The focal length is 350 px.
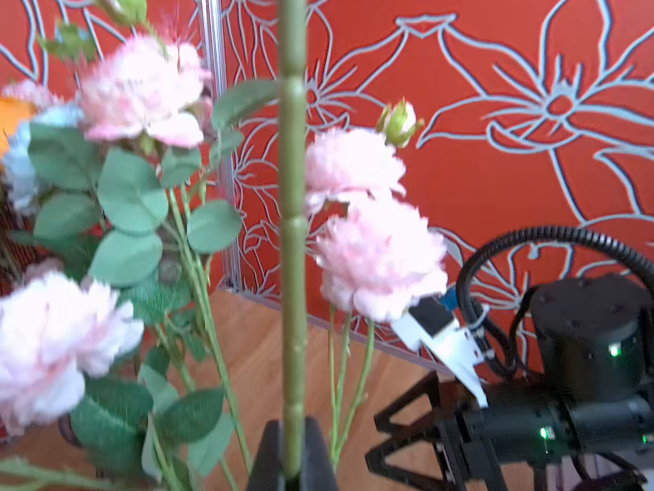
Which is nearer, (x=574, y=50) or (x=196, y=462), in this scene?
(x=196, y=462)

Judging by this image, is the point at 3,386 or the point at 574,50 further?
the point at 574,50

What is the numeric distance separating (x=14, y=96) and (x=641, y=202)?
0.770 meters

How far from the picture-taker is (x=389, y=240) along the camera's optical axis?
0.189m

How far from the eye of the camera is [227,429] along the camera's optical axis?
0.239 metres

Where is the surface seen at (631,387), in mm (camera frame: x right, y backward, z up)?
(194, -250, -86)

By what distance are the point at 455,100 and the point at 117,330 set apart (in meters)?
0.585

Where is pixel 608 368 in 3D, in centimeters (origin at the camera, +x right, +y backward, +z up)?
(17.5, -24.2, -7.2)

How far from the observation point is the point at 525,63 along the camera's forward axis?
53.2 cm

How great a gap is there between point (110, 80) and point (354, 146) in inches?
5.60

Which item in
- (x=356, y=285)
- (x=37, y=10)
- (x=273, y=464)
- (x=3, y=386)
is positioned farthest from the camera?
(x=37, y=10)

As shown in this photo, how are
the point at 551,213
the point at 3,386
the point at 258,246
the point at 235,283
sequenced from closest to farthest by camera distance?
1. the point at 3,386
2. the point at 551,213
3. the point at 258,246
4. the point at 235,283

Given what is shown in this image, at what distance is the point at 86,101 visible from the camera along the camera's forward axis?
0.170m

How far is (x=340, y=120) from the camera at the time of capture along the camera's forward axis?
67.7 cm

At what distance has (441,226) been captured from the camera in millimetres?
673

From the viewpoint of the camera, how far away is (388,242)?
0.188 m

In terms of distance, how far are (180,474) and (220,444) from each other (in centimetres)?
3.4

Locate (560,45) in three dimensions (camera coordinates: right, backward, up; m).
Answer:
(0.315, -0.510, 0.257)

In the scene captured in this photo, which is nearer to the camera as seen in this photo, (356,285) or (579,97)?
(356,285)

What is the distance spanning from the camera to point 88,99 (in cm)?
16.9

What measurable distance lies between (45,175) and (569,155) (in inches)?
25.26

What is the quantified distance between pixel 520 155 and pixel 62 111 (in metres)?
0.603

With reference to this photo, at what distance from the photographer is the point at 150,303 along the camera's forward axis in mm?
209
